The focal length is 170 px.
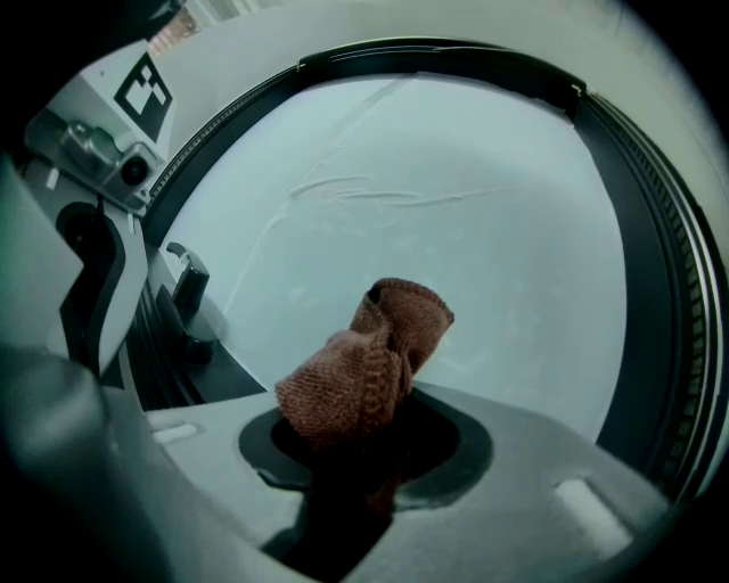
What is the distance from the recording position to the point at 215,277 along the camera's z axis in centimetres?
16.4

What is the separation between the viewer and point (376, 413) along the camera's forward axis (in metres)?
0.06

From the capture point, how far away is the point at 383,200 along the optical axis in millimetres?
145

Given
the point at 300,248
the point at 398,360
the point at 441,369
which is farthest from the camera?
the point at 300,248

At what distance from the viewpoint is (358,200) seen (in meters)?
0.15

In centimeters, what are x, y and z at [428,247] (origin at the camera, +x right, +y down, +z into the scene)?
(4.7, -3.4, 12.5)

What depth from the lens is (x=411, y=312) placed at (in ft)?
0.27

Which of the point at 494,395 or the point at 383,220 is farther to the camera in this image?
the point at 383,220

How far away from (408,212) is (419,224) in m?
0.02

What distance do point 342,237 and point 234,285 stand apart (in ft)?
0.41

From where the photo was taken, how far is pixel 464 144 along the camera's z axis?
6.04 inches

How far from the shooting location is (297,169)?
0.19m

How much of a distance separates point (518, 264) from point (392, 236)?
10.4 cm

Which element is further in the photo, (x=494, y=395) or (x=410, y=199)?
(x=410, y=199)

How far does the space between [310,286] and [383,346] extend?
8.7 centimetres

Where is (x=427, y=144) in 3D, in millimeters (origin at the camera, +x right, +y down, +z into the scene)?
(71, -175, 161)

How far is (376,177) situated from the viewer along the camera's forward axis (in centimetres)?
15.6
